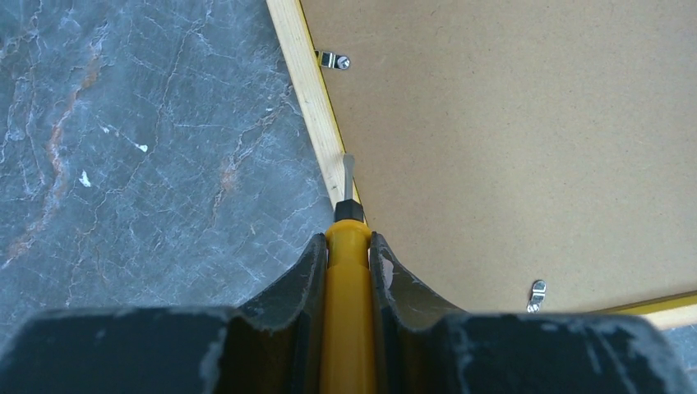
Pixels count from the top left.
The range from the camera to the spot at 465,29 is 18.6 cm.
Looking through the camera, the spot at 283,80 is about 20.6 cm away.
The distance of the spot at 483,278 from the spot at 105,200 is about 25.3 cm.
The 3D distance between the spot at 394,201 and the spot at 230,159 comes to 10.5 cm.
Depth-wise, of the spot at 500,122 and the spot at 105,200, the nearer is the spot at 500,122.
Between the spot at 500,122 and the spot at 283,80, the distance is 12.6 cm.
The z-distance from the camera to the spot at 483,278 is 22.7 cm.
